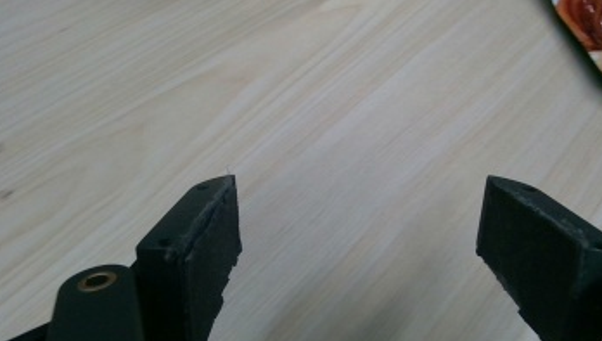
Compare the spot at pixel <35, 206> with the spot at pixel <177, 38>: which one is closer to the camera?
spot at pixel <35, 206>

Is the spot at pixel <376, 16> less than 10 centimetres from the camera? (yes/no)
No

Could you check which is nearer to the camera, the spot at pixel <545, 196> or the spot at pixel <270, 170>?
spot at pixel <545, 196>

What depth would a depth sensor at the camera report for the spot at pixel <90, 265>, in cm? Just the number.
14.4

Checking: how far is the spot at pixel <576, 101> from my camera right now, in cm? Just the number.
16.6

